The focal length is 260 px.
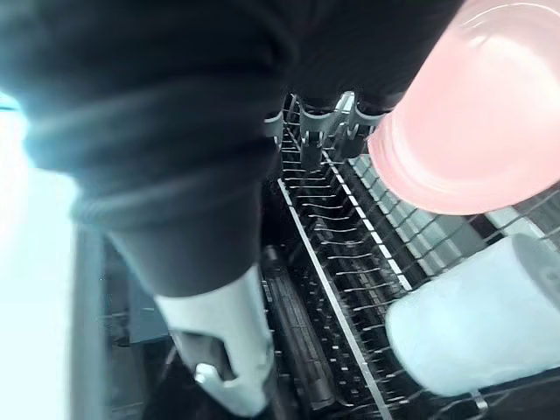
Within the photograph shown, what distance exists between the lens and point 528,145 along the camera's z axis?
0.639ft

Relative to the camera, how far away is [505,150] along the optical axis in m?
0.21

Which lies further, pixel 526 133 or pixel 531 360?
pixel 526 133

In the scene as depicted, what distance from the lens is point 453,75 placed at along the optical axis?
23.3 centimetres

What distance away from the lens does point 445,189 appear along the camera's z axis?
24.2 cm

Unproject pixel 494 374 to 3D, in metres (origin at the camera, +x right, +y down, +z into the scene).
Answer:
(0.146, 0.101, 0.172)

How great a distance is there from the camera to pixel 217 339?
0.254ft

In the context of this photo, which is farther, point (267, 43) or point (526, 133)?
point (526, 133)

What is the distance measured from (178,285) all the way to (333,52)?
7.2cm

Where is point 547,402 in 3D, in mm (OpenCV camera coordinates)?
(191, 126, 176)

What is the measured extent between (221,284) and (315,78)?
0.07 meters

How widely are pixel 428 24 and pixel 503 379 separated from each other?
8.70 inches

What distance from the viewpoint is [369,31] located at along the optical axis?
62 millimetres

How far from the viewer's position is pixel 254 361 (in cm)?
8.4

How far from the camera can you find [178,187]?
0.05m

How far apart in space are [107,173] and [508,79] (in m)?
0.29

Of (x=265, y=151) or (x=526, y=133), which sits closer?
(x=265, y=151)

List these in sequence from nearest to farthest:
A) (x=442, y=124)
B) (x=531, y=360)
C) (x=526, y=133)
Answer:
(x=531, y=360)
(x=526, y=133)
(x=442, y=124)

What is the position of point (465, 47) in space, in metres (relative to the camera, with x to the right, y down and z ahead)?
(0.164, -0.148, 0.224)

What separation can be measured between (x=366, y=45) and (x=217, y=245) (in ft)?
0.20

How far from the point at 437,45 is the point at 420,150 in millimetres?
91

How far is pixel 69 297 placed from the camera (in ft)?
0.51

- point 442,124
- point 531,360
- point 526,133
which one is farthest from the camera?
point 442,124
